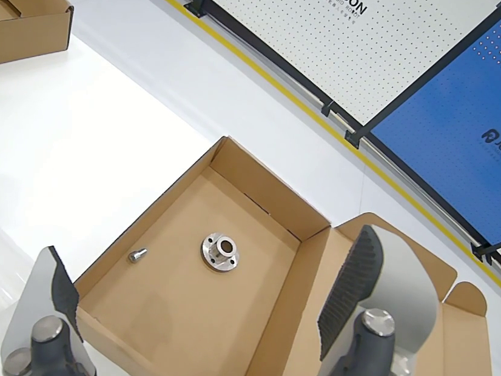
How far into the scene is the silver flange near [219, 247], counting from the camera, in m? 0.377
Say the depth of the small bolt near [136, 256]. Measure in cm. 33.3
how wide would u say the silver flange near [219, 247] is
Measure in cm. 4.7
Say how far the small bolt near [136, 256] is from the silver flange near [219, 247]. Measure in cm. 10.4
